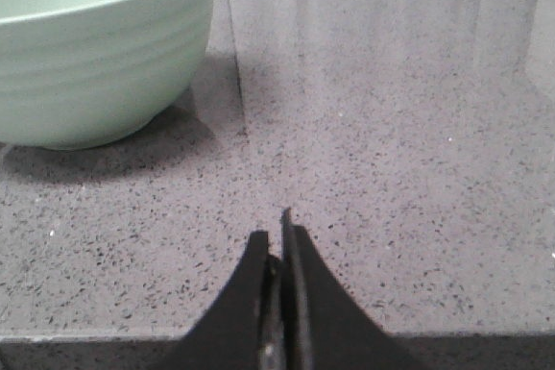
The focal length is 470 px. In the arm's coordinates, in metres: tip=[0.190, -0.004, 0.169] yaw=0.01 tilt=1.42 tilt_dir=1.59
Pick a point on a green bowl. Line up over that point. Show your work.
Green bowl: pixel (86, 37)
Where the gripper would land: below the image
Error right in the image ≈ -0.085 m
Error up in the image ≈ 0.126 m
Image right, in the arm's axes = (cos(yaw), sin(yaw)) = (cos(0.01), sin(0.01)) = (1.000, 0.010)
Image up, in the arm's axes = (-sin(yaw), cos(yaw)) = (-0.010, 1.000)
Move = error right * image right + error up * image up = -0.085 * (1.000, 0.010) + 0.126 * (-0.010, 1.000) = (-0.086, 0.125) m
New position = tip + move = (0.190, -0.004) + (-0.086, 0.125) = (0.104, 0.121) m
Length of the move = sqrt((-0.086)^2 + 0.125^2) = 0.152 m
Lined up to begin with (within 0.02 m)? 0.152 >= 0.02, so no
